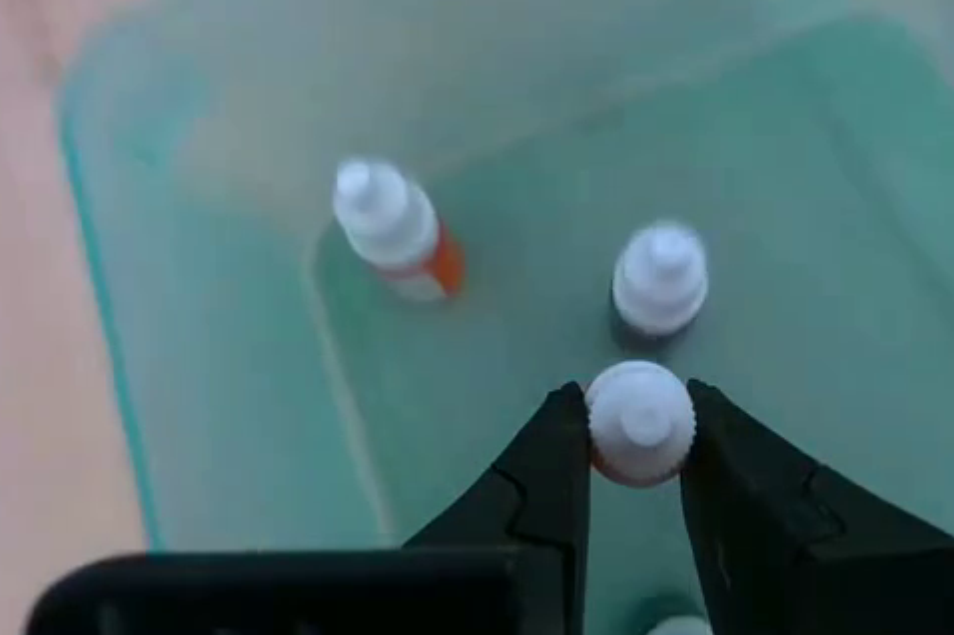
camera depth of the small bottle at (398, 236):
11.6 cm
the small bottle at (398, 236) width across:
1.7 cm
